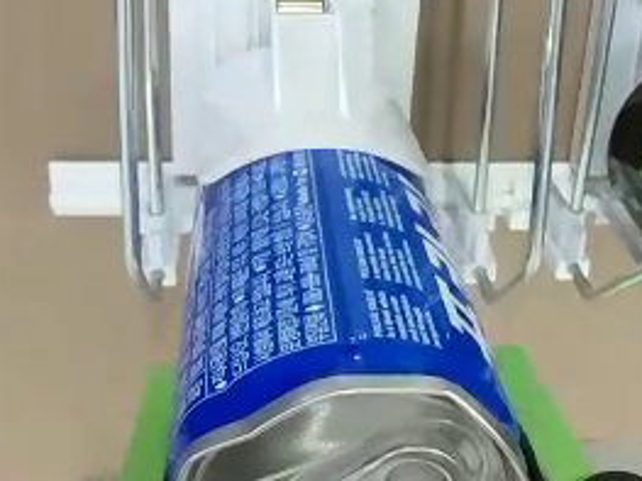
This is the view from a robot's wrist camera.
Input: What's the 3D distance the spot at [445, 84] to the spot at [152, 62]?
Output: 8.0 centimeters
Input: Which is nearer in depth, the spot at [428, 338] or the spot at [445, 84]?
Output: The spot at [428, 338]
Input: Compared with the spot at [455, 335], is the spot at [577, 98] closer to the camera? Reply YES or NO.
Output: NO
Input: Let me know whether the spot at [245, 411] is farther from the camera than 21 centimeters. Reply YES or NO.
Output: NO
Input: For this image, is the spot at [218, 416] less than 20 centimeters away from the camera? Reply YES or NO.
Output: YES
Input: Along the viewing direction, how far away is the spot at [152, 62]?
Output: 22.8 centimeters
Input: I need the actual distance from the spot at [245, 411] to the spot at [455, 335], not the on-screen one.
Output: 3.2 centimeters
